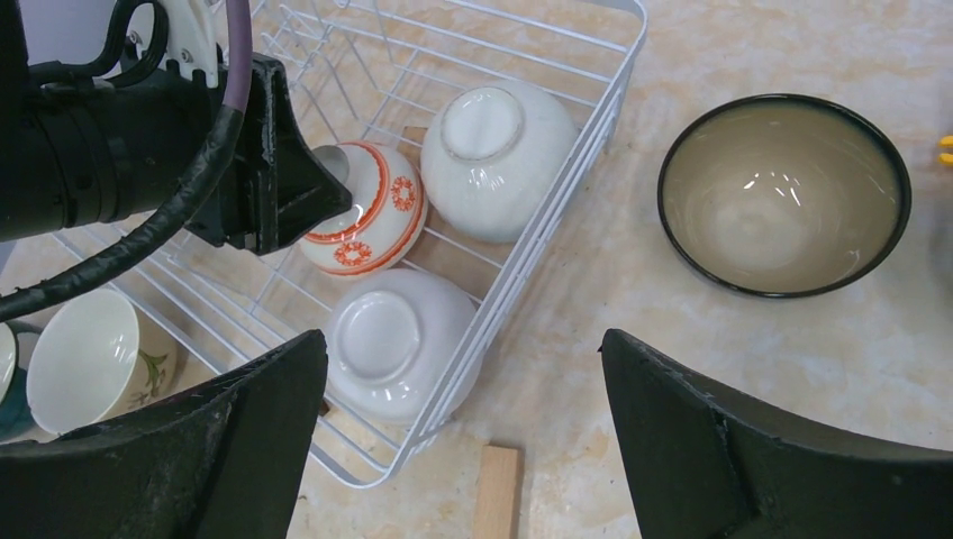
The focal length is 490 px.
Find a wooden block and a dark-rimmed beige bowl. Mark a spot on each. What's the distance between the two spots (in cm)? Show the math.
Wooden block: at (501, 460), depth ~ 31.8 cm
Dark-rimmed beige bowl: at (786, 180), depth ~ 30.8 cm
Difference across the image ~ 25.7 cm
Depth difference = 31.8 - 30.8 = 1.0 cm
Distance = sqrt(difference across the image**2 + depth difference**2) = sqrt(25.7**2 + 1.0**2) = 25.7 cm
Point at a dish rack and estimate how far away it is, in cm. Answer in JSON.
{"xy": [382, 56], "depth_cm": 47.5}
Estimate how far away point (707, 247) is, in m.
0.321
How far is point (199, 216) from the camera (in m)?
0.249
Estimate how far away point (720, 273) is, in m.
0.307
